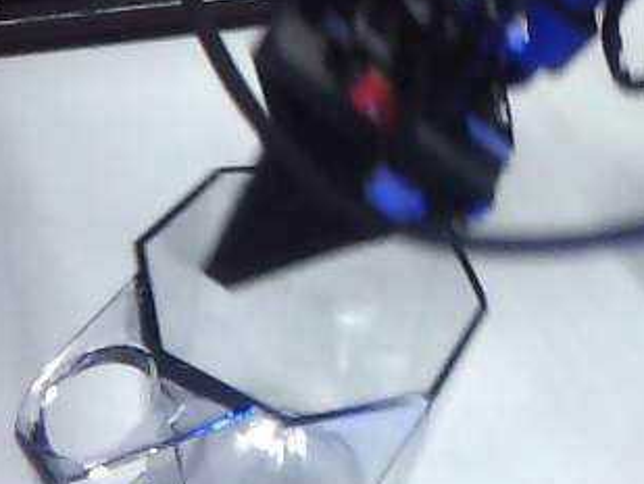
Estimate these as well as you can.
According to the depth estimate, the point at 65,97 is 410 millimeters from the camera.
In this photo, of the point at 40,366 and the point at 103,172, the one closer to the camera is the point at 40,366.
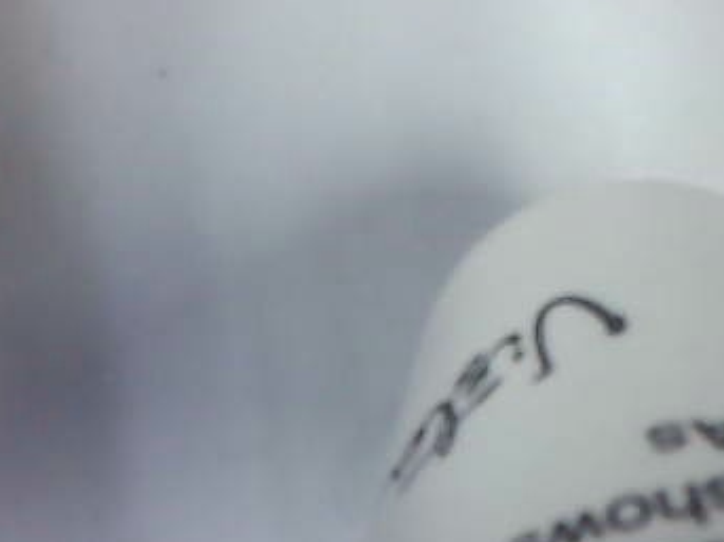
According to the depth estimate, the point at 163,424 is 208 millimeters from the camera.
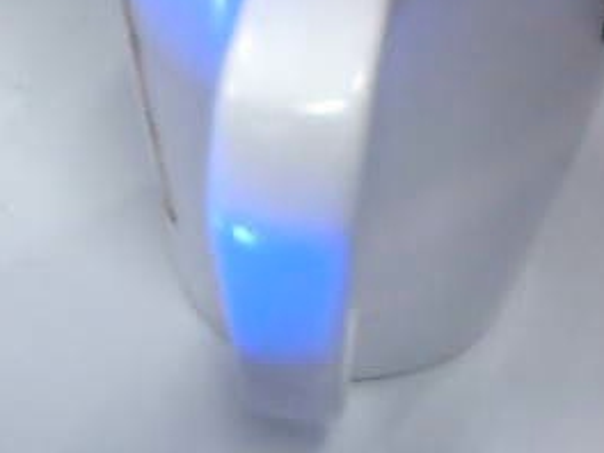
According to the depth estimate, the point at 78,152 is 227 millimeters from the camera.
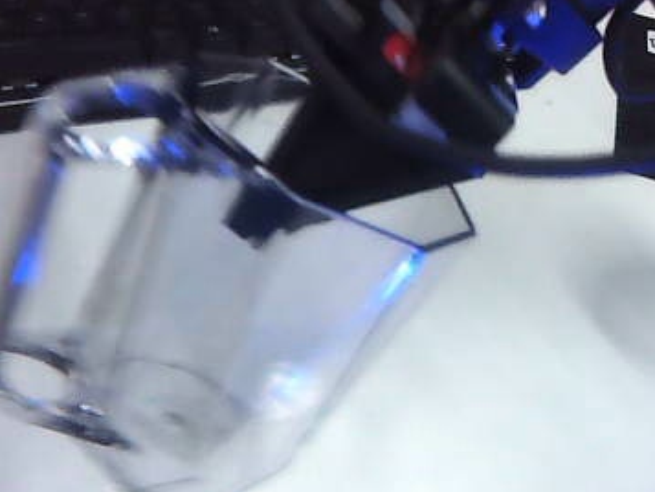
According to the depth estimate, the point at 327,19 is 190 millimeters from the camera.
